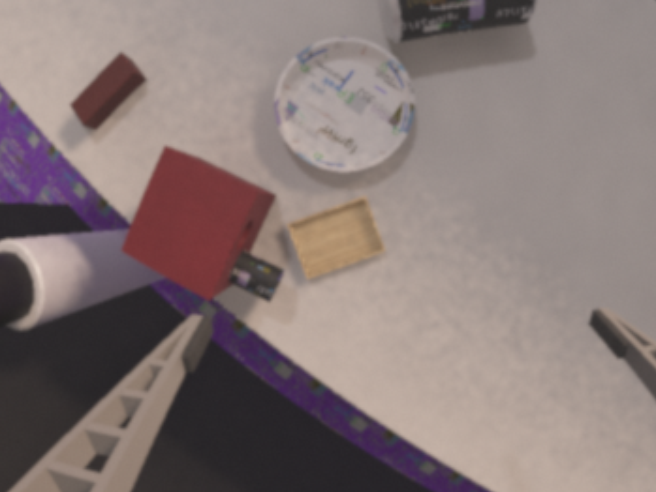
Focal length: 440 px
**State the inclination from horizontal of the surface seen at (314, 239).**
About 0 degrees.

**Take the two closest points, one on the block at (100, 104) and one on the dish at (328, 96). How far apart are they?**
About 12.6 cm.

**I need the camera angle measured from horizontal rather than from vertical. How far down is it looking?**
About 85 degrees.

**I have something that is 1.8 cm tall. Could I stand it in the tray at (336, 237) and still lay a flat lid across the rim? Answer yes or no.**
No.

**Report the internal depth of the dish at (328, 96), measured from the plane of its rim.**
About 1.8 cm.

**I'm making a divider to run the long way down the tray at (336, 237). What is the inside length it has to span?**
About 6.2 cm.

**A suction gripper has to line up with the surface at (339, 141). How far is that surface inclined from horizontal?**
About 0 degrees.

